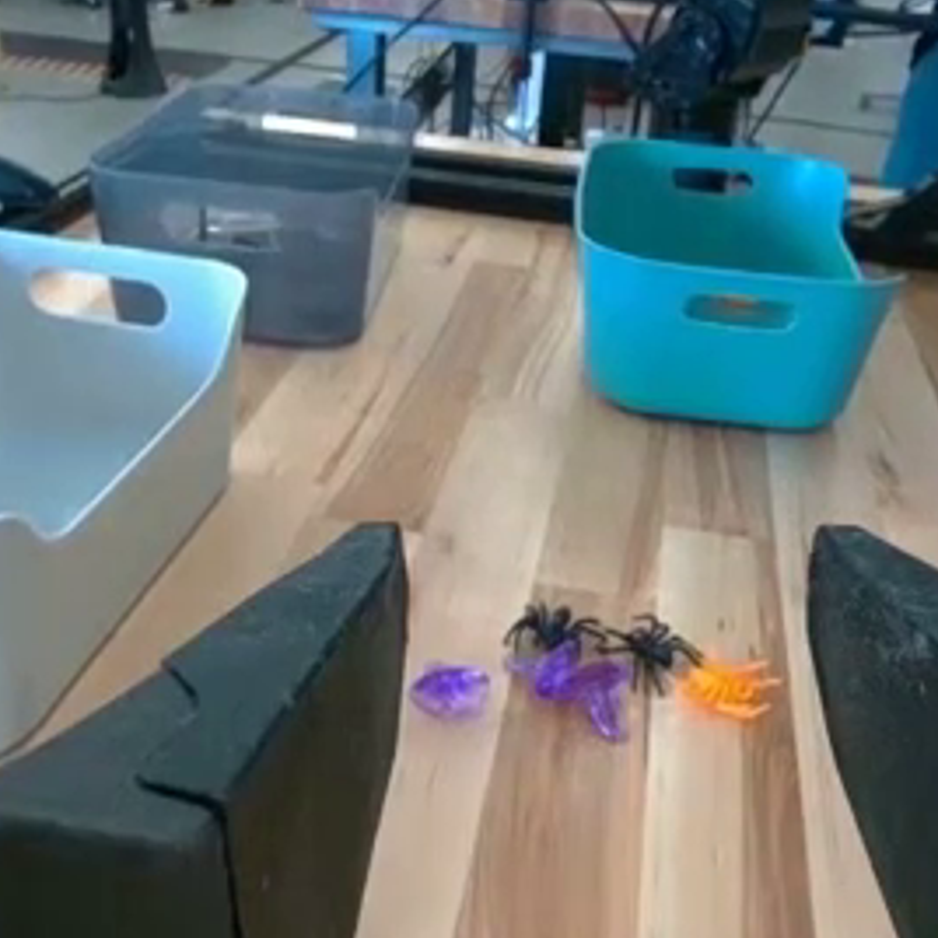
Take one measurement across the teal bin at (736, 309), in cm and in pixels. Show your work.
Physical span ≈ 12.7 cm
Edges: (587, 270), (890, 304)
Span in the image = √((890 - 587)² + (304 - 270)²) = 305 px
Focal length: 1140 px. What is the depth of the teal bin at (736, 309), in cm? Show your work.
Depth = focal length × physical span / span in the image = 1140 × 12.7 / 305 = 47.5 cm
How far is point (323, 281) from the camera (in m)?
0.53
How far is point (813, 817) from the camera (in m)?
0.32
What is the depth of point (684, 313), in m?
0.48
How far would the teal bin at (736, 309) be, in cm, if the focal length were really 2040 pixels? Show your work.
Depth = focal length × physical span / span in the image = 2040 × 12.7 / 305 = 84.9 cm
